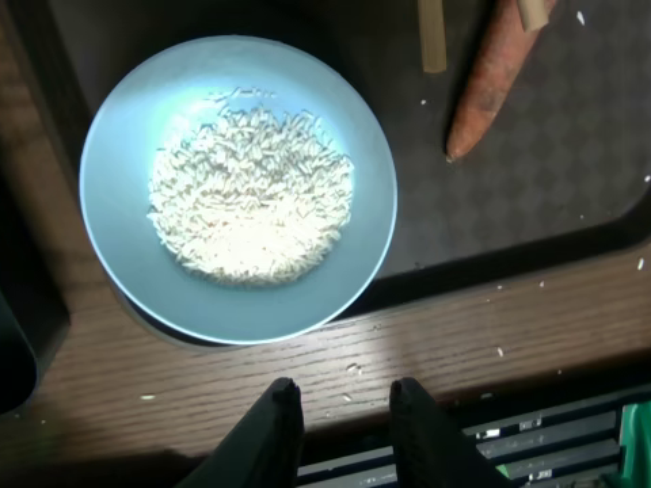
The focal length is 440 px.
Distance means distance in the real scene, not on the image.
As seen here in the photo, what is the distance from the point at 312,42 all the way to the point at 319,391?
0.184 metres

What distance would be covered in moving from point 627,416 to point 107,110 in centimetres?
30.5

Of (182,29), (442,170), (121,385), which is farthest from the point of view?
(121,385)

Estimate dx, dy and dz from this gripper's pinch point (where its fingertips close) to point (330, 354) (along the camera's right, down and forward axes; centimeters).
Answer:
(0.0, 2.8, 15.2)

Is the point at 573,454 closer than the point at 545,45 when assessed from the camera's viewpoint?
No

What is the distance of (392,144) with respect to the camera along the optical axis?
0.212 metres

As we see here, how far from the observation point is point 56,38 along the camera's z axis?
19.0 centimetres

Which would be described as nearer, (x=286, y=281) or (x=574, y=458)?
(x=286, y=281)

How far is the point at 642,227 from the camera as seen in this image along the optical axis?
225 millimetres

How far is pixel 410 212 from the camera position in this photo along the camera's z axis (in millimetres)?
223

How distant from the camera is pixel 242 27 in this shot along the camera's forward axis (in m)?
0.193

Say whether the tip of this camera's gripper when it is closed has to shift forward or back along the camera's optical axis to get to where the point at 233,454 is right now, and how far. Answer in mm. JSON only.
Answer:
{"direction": "back", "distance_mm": 31}

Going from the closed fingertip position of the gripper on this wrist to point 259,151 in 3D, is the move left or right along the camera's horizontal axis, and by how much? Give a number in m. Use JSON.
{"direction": "left", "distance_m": 0.032}

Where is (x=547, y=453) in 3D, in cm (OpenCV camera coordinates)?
(13.3, 12.5, 25.6)

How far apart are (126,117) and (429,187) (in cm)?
13.8

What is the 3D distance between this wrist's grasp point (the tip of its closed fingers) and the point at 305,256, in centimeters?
11.9

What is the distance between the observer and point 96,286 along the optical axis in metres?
0.226

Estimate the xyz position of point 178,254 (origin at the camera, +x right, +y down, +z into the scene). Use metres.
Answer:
(-0.067, 0.005, 0.205)

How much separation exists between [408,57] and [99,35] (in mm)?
135

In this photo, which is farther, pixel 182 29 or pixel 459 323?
pixel 459 323

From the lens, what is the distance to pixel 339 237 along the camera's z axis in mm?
213

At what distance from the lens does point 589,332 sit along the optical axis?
254 mm

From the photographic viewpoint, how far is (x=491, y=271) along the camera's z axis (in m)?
0.226

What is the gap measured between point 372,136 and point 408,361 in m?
0.140

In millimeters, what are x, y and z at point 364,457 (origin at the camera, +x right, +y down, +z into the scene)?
(22, 121, 248)

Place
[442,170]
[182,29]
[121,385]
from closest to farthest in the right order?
1. [182,29]
2. [442,170]
3. [121,385]

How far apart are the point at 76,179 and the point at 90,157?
4.4cm
